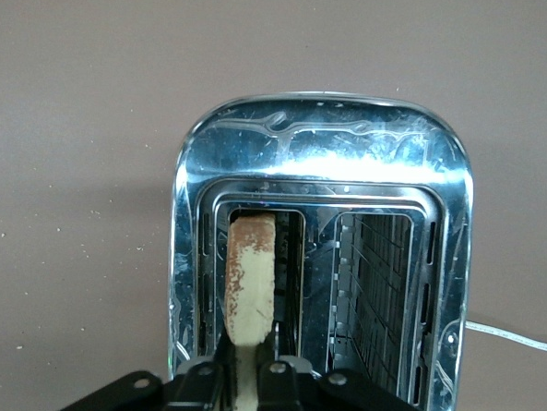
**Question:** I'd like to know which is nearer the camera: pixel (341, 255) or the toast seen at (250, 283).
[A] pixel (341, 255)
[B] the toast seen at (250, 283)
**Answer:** B

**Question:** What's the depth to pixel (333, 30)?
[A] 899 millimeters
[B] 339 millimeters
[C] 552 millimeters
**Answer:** B

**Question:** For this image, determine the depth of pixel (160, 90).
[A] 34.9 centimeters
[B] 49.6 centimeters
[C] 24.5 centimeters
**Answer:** A

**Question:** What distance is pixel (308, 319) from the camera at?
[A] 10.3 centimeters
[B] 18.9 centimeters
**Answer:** B

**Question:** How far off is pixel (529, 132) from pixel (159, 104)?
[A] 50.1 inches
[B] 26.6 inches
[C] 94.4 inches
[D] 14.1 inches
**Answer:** D

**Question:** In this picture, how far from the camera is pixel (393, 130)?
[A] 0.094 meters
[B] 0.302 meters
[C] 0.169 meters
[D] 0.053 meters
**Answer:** C

